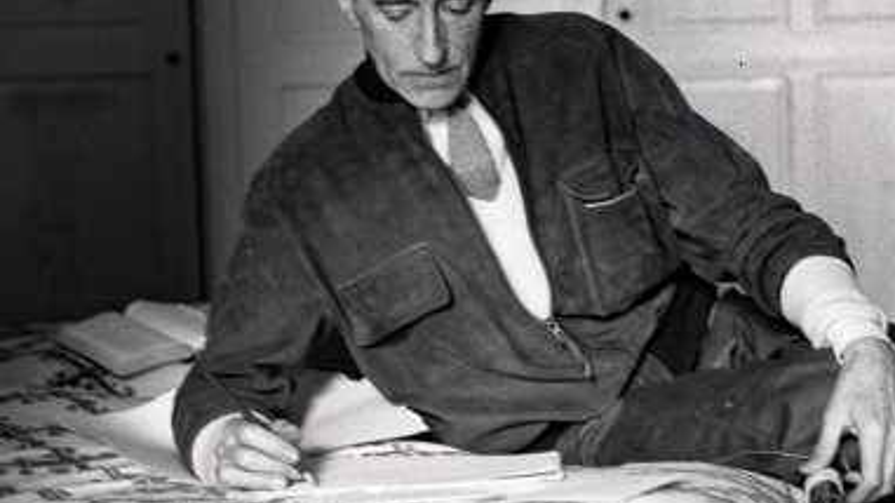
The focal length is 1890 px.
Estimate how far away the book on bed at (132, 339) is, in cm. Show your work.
Opposite edges: (65, 347), (205, 309)
True size ~ 21.0 cm
Apparent size = sqrt((205 - 65)**2 + (347 - 309)**2) = 145 px
Depth = focal length * true size / apparent size = 1890 * 21.0 / 145 = 273.7 cm
